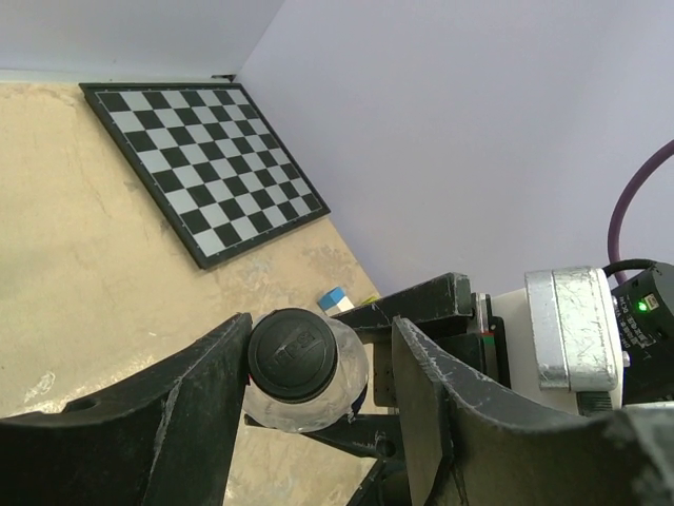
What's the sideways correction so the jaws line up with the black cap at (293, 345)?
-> left by 8 mm
